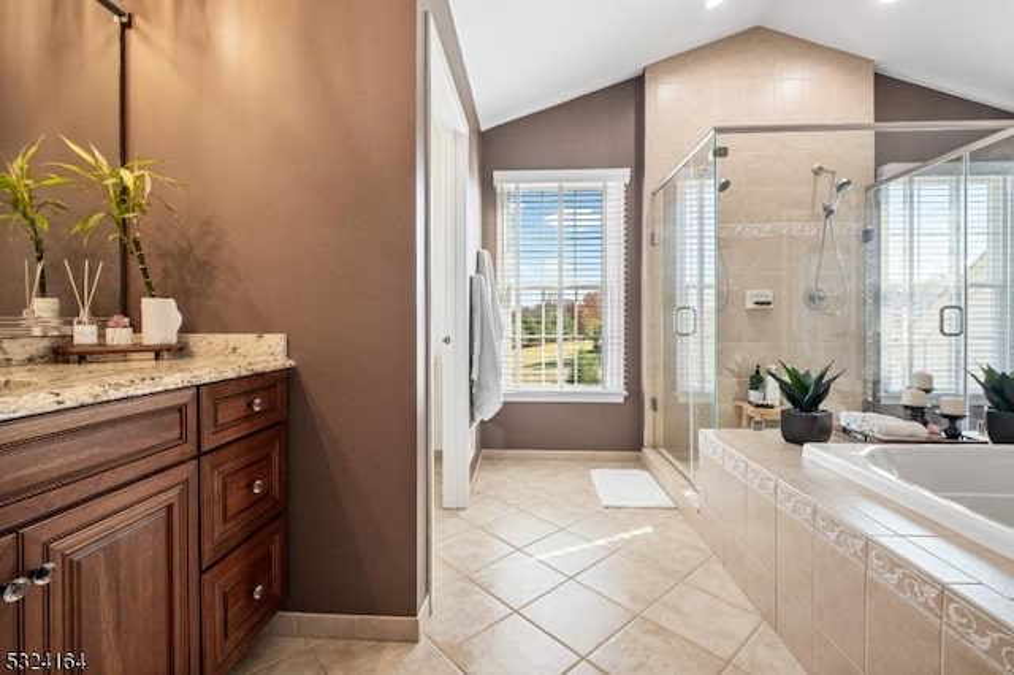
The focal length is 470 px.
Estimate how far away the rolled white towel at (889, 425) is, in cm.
202.9
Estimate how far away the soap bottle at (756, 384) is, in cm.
289.3
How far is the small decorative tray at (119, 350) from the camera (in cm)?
135.1
